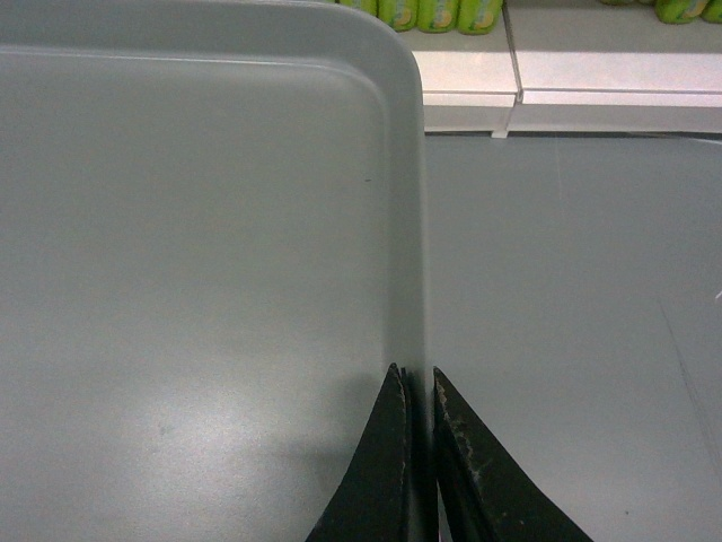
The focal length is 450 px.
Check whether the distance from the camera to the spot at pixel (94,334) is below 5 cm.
No.
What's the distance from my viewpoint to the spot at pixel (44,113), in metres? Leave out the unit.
0.140
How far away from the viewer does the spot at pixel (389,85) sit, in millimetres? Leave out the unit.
141
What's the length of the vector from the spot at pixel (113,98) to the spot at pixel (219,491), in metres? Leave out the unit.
0.124
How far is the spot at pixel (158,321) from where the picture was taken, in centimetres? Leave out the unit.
11.0
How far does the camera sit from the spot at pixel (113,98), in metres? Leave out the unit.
0.143
